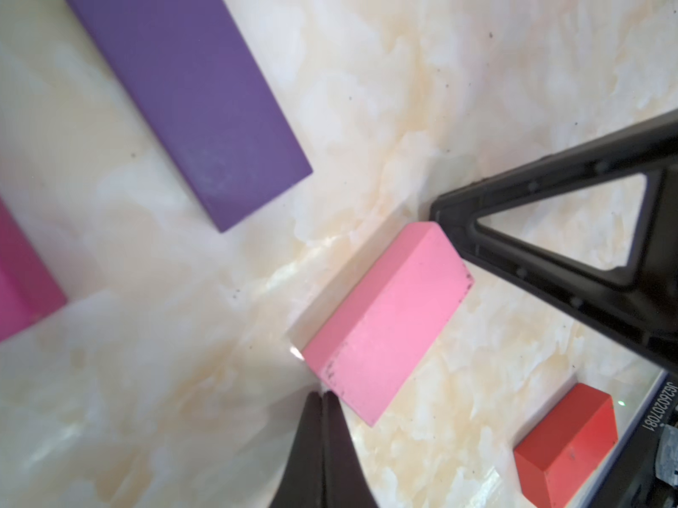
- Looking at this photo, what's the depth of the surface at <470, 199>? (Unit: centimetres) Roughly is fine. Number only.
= 10
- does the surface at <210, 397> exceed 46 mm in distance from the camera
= yes
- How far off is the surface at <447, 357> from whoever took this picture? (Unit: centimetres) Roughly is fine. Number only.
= 12
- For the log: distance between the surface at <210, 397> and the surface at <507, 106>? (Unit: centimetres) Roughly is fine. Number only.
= 16
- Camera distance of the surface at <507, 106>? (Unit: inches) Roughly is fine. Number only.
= 5
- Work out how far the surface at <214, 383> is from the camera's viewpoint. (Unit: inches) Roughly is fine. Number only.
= 3
